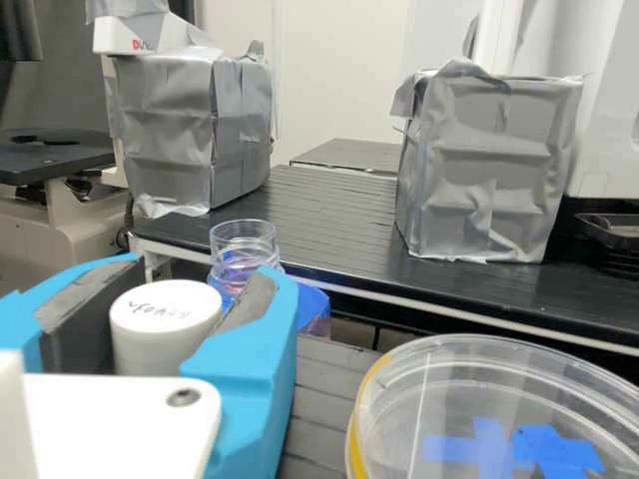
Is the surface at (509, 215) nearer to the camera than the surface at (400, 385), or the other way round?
The surface at (400, 385).
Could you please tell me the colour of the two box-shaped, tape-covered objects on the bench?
Silver-grey
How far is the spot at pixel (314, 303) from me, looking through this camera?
Approximately 0.245 metres.
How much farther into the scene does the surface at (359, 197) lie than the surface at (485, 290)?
Approximately 0.171 metres.
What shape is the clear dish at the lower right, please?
It is round and shallow.
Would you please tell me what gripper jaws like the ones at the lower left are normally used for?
Grasping and holding objects
